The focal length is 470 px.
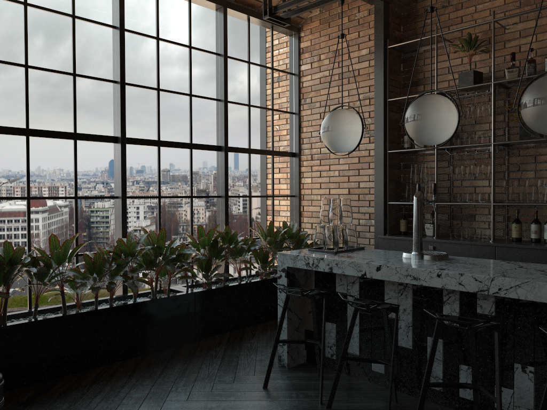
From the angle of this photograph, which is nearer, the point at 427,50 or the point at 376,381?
the point at 376,381

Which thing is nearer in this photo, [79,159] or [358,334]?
[358,334]

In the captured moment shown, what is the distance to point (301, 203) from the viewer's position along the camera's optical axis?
20.1 ft

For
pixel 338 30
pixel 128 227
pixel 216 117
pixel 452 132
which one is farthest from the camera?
pixel 338 30

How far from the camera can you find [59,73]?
4039 millimetres

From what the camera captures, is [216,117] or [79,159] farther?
[216,117]

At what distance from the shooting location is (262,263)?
5.14 m

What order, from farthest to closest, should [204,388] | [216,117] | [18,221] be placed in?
1. [216,117]
2. [18,221]
3. [204,388]

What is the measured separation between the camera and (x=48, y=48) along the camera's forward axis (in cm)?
398

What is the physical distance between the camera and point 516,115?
4355 millimetres

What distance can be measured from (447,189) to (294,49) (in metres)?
2.66

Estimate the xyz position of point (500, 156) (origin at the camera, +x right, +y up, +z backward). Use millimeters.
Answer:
(2187, 466, -4568)

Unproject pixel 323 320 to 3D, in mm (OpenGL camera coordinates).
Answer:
(340, -779, -3190)

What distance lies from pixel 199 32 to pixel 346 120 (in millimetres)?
2389

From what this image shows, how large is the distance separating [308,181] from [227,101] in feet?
4.94

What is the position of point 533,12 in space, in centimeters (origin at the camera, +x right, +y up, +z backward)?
(249, 185, -454)

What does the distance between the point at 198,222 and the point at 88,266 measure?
1.54 metres

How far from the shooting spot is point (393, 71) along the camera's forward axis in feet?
17.7

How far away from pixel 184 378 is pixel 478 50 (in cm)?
424

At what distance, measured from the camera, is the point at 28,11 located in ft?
12.7

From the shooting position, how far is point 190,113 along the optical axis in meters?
4.99

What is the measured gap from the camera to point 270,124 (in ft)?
19.2

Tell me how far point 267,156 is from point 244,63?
1122mm
